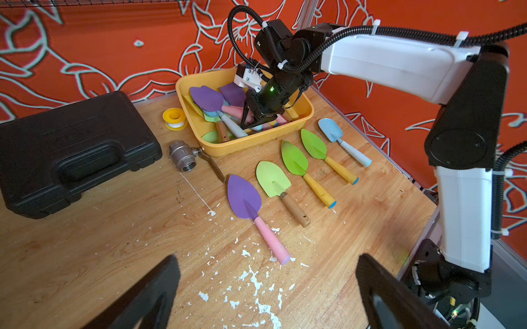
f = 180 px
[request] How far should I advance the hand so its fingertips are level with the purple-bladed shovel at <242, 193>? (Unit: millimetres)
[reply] ~291mm.
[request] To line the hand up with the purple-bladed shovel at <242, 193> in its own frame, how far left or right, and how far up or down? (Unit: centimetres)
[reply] Left 5.7cm, down 17.6cm.
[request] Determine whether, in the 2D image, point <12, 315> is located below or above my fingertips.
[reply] Below.
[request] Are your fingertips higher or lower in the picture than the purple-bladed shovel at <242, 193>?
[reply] Lower.
